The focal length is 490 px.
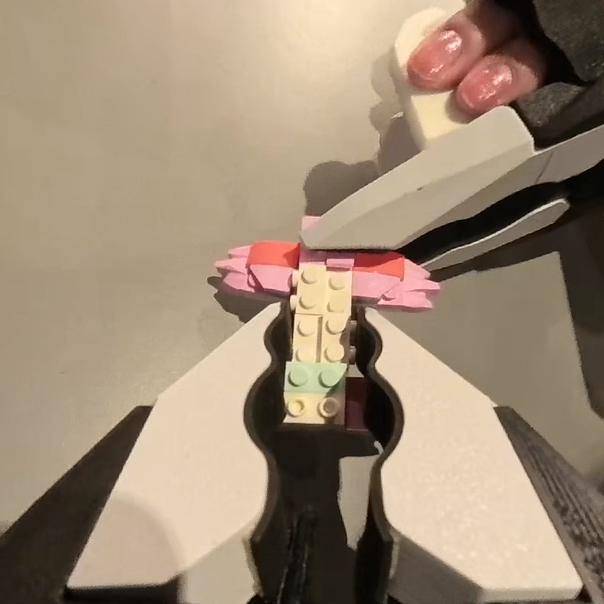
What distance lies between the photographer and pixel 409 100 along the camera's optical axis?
0.469 feet

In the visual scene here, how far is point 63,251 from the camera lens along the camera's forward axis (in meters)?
0.162

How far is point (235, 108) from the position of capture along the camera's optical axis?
205mm

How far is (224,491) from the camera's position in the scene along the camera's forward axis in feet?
0.245

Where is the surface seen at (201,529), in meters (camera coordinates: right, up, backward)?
(-0.015, -0.033, -0.068)

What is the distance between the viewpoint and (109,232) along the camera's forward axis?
0.553ft

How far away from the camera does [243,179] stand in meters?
0.193

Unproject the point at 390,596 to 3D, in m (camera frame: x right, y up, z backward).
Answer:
(0.014, -0.046, -0.070)

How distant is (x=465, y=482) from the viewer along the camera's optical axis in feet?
0.244

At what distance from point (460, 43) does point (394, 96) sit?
0.336 ft

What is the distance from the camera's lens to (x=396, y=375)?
0.102 m

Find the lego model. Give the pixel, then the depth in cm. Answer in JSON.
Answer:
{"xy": [323, 319], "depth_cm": 14.0}
